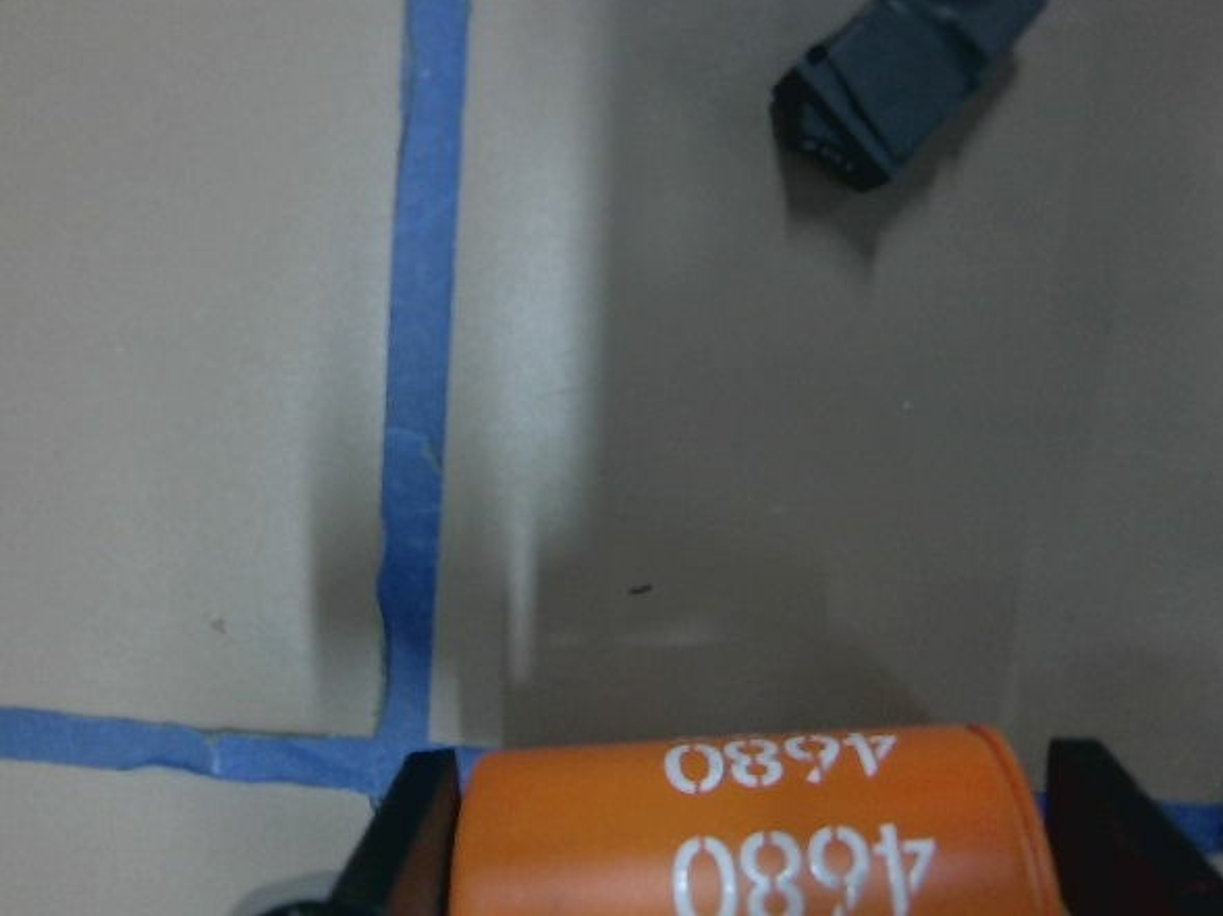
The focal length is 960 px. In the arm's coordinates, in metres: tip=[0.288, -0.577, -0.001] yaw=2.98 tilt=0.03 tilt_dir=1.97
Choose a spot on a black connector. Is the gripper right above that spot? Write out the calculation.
Black connector: at (895, 75)
Going straight down, the gripper lands at: (741, 747)
Offset right in the picture ≈ 0.021 m
Offset up in the picture ≈ 0.107 m
Picture right, in the arm's axes = (cos(yaw), sin(yaw)) = (cos(2.98), sin(2.98)) = (-0.987, 0.161)
Picture up, in the arm's axes = (-sin(yaw), cos(yaw)) = (-0.161, -0.987)
Move = offset right · picture right + offset up · picture up = 0.021 · (-0.987, 0.161) + 0.107 · (-0.161, -0.987) = (-0.038, -0.102) m
Target = tip + move = (0.288, -0.577) + (-0.038, -0.102) = (0.250, -0.679) m
Length of the move = √((-0.038)² + (-0.102)²) = 0.109 m
Lined up (within 0.02 m)? 0.109 ≥ 0.02, so no
